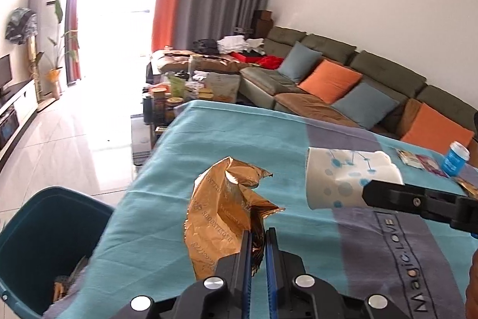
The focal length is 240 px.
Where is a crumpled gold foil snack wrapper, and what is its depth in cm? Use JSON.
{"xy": [222, 208], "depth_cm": 11.8}
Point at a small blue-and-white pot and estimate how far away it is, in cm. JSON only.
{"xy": [456, 158], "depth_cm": 38.7}
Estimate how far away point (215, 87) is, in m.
1.003
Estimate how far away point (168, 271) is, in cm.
16.0
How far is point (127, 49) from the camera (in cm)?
266.7
